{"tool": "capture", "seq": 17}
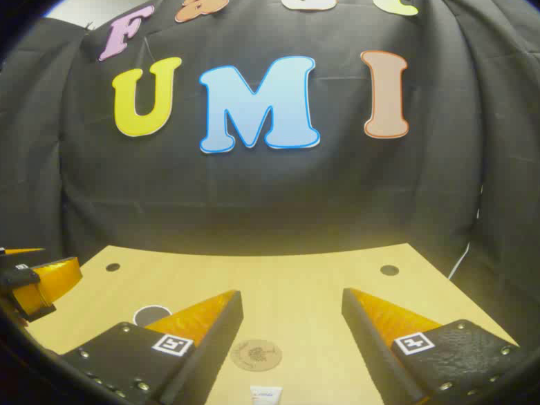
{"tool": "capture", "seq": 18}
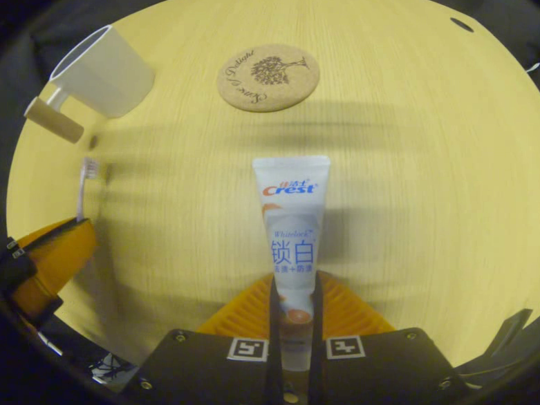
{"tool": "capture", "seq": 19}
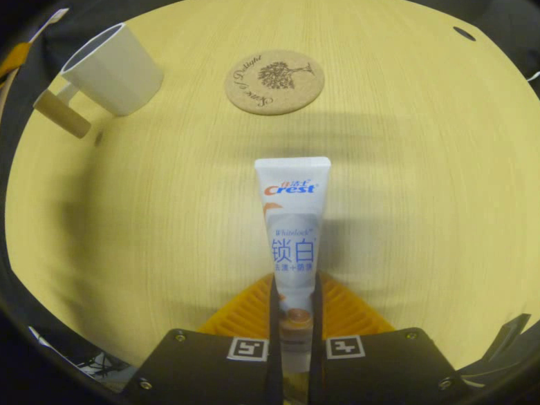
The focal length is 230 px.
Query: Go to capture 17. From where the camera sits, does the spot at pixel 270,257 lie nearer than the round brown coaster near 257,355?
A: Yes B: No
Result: B
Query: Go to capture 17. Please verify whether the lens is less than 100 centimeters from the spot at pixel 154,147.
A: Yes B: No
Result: A
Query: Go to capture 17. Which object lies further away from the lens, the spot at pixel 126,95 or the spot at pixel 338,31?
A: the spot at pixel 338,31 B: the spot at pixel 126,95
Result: B
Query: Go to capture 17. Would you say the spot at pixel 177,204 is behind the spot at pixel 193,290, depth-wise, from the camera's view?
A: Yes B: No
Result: A
